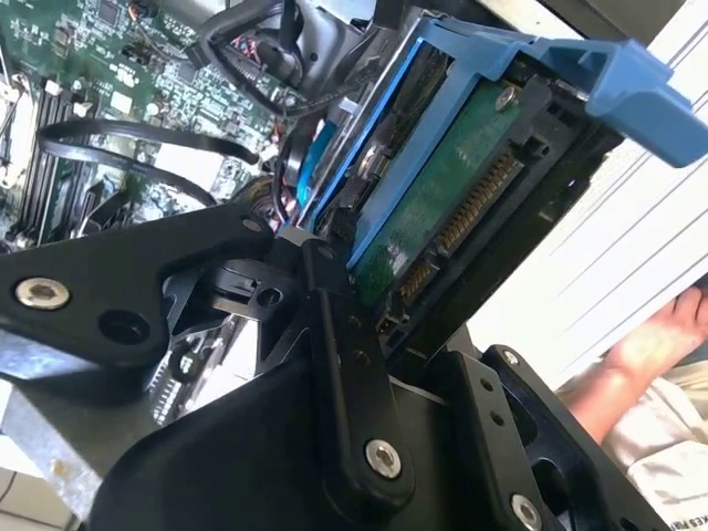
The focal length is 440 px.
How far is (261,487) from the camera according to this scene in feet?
0.194

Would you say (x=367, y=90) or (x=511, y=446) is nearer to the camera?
(x=511, y=446)

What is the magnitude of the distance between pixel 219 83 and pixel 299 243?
0.794ft

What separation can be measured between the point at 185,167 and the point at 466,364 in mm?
302

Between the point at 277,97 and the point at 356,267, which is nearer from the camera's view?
the point at 356,267

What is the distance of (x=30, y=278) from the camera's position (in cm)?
6.4

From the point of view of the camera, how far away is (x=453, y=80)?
0.379 feet

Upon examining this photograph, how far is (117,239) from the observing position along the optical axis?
8.0cm

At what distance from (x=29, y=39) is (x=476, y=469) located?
385mm

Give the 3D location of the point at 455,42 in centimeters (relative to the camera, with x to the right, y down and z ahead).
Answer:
(3.0, -6.4, 12.6)

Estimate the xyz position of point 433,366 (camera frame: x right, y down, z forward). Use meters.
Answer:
(0.020, 0.026, 0.110)

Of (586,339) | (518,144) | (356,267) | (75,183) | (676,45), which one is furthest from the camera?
(586,339)

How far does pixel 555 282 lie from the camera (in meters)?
0.415

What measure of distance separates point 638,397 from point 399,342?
0.614m

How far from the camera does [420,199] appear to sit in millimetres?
111

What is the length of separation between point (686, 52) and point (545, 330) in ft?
0.860

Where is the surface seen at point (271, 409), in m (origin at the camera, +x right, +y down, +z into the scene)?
(-0.013, 0.024, 0.071)

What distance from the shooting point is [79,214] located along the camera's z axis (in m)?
0.360

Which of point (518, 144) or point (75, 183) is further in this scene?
point (75, 183)

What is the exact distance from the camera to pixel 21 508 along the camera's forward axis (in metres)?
2.404

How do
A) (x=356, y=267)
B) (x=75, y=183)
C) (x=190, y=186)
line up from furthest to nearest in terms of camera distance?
1. (x=75, y=183)
2. (x=190, y=186)
3. (x=356, y=267)

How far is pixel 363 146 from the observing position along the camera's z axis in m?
0.162

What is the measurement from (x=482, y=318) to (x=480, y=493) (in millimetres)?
389
